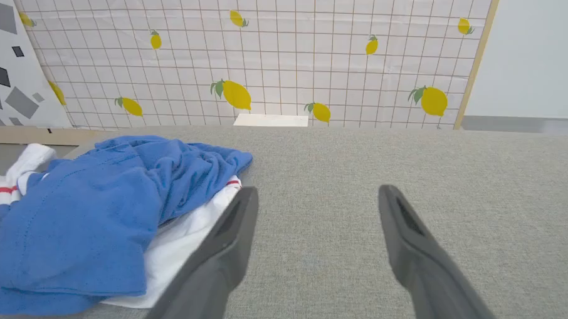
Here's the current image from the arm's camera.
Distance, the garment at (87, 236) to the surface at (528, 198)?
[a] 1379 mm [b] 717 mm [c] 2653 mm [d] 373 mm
[d] 373 mm
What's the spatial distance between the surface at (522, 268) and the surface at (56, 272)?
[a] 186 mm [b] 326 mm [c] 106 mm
[b] 326 mm
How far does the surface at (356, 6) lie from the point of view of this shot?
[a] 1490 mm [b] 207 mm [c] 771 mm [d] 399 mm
[c] 771 mm
